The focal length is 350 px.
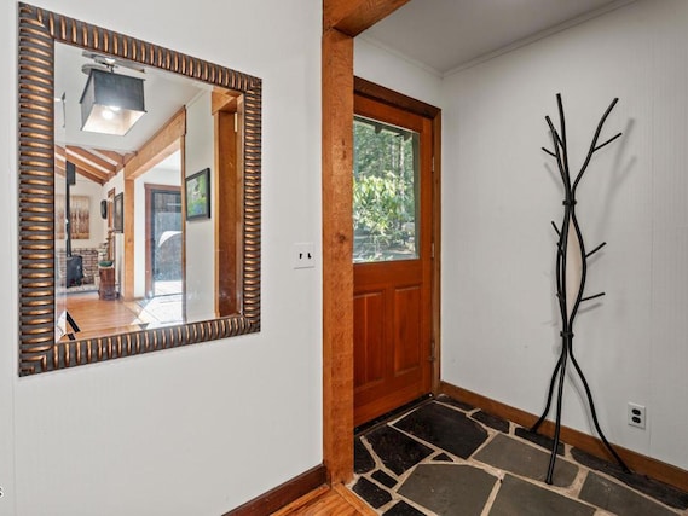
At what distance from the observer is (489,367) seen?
2580 millimetres

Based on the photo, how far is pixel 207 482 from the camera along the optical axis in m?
1.42

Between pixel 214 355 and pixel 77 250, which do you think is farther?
pixel 214 355

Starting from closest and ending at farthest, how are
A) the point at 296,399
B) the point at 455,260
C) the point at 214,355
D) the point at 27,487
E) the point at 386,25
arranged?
1. the point at 27,487
2. the point at 214,355
3. the point at 296,399
4. the point at 386,25
5. the point at 455,260

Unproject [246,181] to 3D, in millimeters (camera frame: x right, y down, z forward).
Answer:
(-422, -327, 1508)

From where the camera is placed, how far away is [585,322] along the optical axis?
2.13 meters

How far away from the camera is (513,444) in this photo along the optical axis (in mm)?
2171

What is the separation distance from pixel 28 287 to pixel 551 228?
8.46 ft

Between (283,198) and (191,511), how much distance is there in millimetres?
1339

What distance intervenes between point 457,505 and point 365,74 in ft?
8.06

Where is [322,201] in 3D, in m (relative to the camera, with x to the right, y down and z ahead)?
(-0.11, -0.29, 1.79)

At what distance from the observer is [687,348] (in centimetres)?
179

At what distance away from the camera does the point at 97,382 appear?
1158 mm

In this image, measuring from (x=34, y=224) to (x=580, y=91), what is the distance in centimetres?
271

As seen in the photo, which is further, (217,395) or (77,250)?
(217,395)

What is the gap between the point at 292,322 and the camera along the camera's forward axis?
1695 millimetres

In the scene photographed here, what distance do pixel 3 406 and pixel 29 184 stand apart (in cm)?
65

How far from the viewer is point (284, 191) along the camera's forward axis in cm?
165

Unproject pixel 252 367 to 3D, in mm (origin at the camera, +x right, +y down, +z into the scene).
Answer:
(-406, 485, 1548)

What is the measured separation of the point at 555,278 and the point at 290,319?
5.51ft

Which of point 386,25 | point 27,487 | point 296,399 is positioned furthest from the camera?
point 386,25

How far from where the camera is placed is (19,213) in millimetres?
1011

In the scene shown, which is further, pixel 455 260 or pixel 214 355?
pixel 455 260
